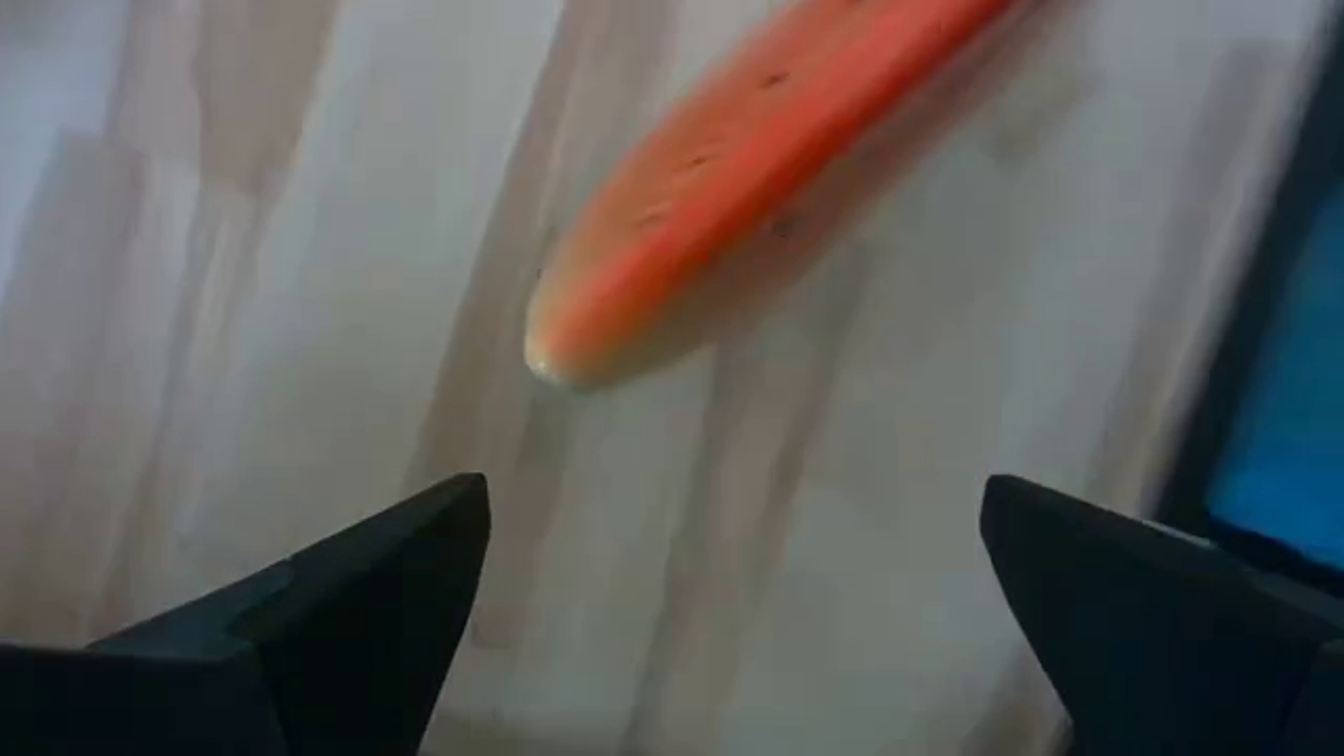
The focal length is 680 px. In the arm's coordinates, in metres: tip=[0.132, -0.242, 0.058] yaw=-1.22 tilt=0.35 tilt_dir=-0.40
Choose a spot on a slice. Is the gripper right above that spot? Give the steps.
Slice: at (759, 171)
Where the gripper would land: (661, 440)
Error right in the picture ≈ 0.001 m
Error up in the picture ≈ 0.051 m
Picture right, in the arm's axes = (cos(yaw), sin(yaw)) = (cos(-1.22), sin(-1.22)) = (0.344, -0.939)
Picture up, in the arm's axes = (-sin(yaw), cos(yaw)) = (0.939, 0.344)
Move = error right · picture right + error up · picture up = 0.001 · (0.344, -0.939) + 0.051 · (0.939, 0.344) = (0.048, 0.017) m
New position = tip + move = (0.132, -0.242) + (0.048, 0.017) = (0.180, -0.225) m
Distance to move = √(0.048² + 0.017²) = 0.051 m
Lined up (within 0.02 m)? 0.051 ≥ 0.02, so no
